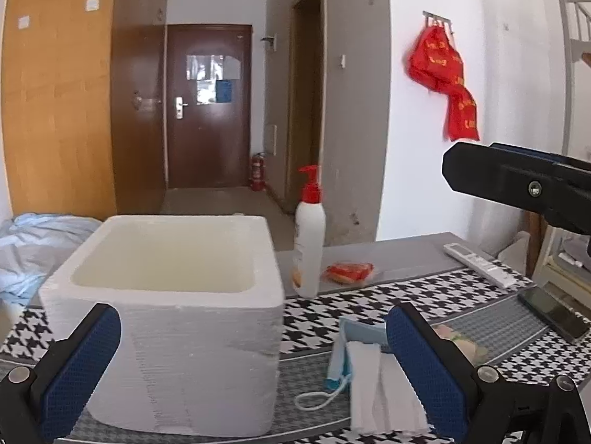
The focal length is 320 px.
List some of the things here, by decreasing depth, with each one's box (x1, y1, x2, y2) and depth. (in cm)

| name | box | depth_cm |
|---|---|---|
| red fire extinguisher | [251, 153, 265, 191] | 387.5 |
| red plastic bag | [408, 19, 480, 140] | 120.1 |
| red plastic packet | [324, 262, 375, 285] | 52.4 |
| white remote control | [443, 243, 517, 288] | 48.7 |
| blue face mask | [294, 318, 391, 411] | 30.2 |
| white styrofoam box | [39, 215, 284, 437] | 20.1 |

